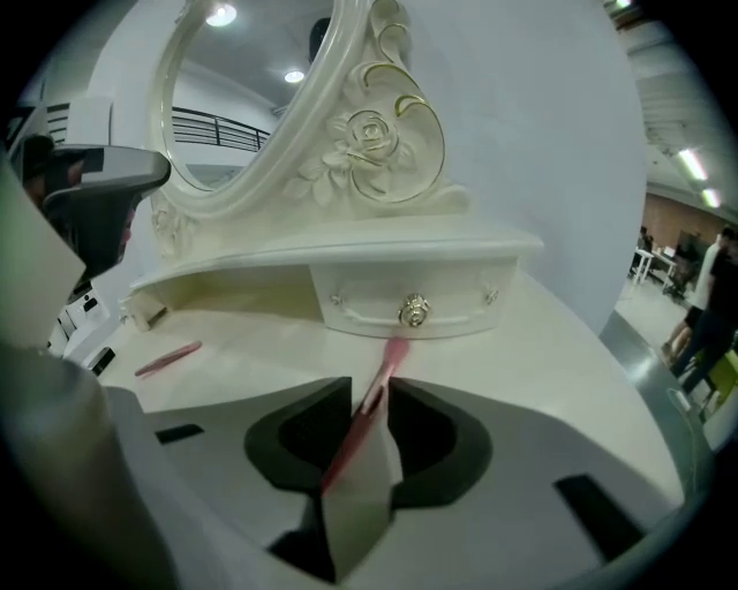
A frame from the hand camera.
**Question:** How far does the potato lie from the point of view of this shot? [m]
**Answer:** Not in view.

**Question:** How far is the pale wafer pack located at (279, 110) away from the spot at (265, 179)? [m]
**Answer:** Can't see any pale wafer pack.

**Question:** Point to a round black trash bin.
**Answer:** Can't see any round black trash bin.

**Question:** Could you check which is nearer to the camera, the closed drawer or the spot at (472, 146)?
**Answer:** The closed drawer.

